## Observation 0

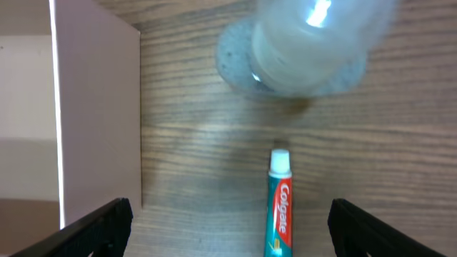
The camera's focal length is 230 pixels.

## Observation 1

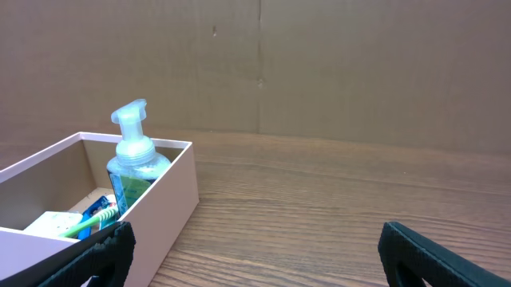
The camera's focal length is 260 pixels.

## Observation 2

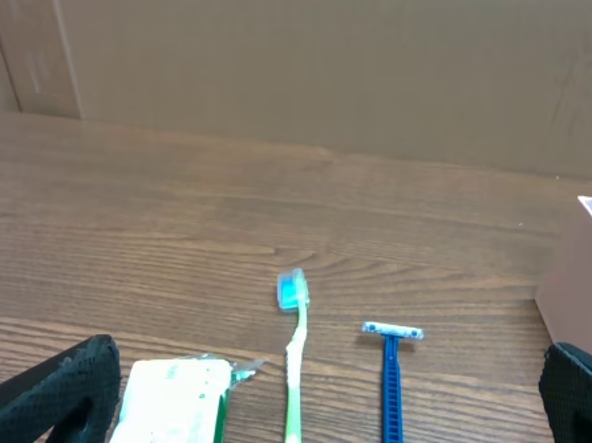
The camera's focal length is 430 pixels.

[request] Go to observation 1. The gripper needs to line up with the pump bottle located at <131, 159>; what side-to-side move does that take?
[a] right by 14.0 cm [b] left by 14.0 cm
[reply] [b] left by 14.0 cm
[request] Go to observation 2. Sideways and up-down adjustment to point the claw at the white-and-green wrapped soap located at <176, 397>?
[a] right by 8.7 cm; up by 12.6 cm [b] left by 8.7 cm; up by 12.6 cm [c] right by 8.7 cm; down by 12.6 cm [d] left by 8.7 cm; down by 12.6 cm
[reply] [d] left by 8.7 cm; down by 12.6 cm
